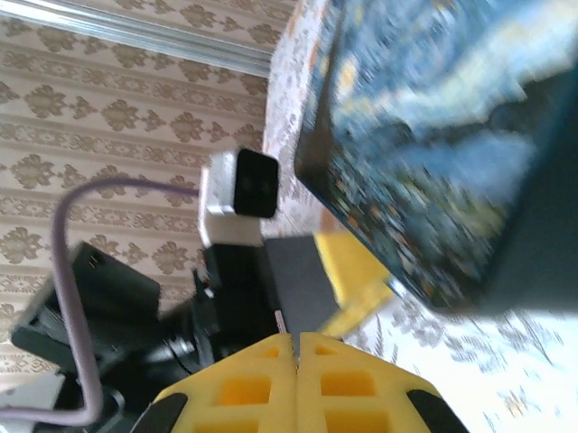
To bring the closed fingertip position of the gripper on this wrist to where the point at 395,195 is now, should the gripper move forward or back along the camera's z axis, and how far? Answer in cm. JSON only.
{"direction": "forward", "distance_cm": 2.7}

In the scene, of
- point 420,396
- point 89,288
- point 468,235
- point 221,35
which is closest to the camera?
point 420,396

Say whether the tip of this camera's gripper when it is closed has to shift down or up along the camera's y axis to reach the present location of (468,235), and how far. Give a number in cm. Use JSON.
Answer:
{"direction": "up", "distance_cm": 3.1}

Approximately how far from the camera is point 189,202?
756 millimetres

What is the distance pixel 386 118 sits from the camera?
13.2cm

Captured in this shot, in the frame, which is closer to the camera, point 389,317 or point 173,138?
point 389,317

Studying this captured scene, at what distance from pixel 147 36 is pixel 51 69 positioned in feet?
0.664

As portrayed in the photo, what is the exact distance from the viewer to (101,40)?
73.3 cm

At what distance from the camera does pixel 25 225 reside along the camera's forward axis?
66.1 centimetres

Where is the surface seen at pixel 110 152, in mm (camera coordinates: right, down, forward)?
(-371, -130, 719)

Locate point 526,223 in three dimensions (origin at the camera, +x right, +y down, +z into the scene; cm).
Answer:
(5.3, 0.2, 7.9)

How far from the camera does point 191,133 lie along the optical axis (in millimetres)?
772

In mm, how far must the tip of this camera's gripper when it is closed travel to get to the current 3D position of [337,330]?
86

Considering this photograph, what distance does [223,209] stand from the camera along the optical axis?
0.672 ft

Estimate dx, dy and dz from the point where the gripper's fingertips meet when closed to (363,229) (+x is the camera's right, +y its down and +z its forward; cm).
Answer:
(2.7, -3.0, 4.6)

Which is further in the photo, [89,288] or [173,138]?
[173,138]

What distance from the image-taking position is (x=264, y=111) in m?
0.826

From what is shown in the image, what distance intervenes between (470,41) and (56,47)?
85.7 cm

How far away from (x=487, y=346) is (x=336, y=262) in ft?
0.271

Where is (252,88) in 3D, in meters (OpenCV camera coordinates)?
(-0.092, -0.298, 0.823)

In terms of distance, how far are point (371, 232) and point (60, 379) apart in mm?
252

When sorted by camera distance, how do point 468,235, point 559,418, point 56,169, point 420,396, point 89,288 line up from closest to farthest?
point 420,396 < point 468,235 < point 559,418 < point 89,288 < point 56,169

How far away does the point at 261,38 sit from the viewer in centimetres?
75.6

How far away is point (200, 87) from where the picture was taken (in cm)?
78.6

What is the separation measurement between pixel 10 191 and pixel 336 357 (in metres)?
0.800

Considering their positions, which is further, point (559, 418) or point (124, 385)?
point (124, 385)

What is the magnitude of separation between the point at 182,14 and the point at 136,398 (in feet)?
2.344
